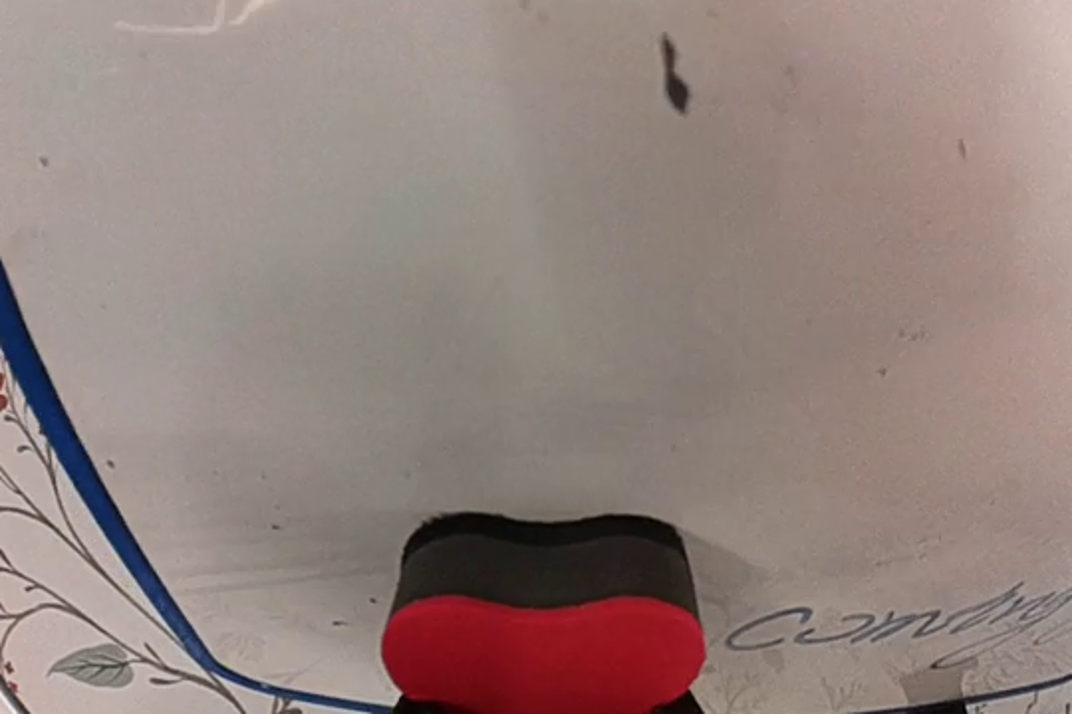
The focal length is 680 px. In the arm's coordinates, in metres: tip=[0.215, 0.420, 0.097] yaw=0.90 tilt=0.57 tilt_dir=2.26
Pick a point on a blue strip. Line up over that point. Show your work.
Blue strip: pixel (50, 411)
Going straight down, the gripper lands at: (546, 675)
Gap right in the picture ≈ -0.069 m
Gap up in the picture ≈ 0.041 m
Picture right, in the arm's axes = (cos(yaw), sin(yaw)) = (cos(0.90), sin(0.90)) = (0.622, 0.783)
Picture up, in the arm's axes = (-sin(yaw), cos(yaw)) = (-0.783, 0.622)
Move = gap right × picture right + gap up × picture up = -0.069 × (0.622, 0.783) + 0.041 × (-0.783, 0.622) = (-0.075, -0.029) m
Target = tip + move = (0.215, 0.420) + (-0.075, -0.029) = (0.140, 0.391) m
Length of the move = √((-0.075)² + (-0.029)²) = 0.080 m
Already lined up (within 0.02 m)? 0.080 ≥ 0.02, so no
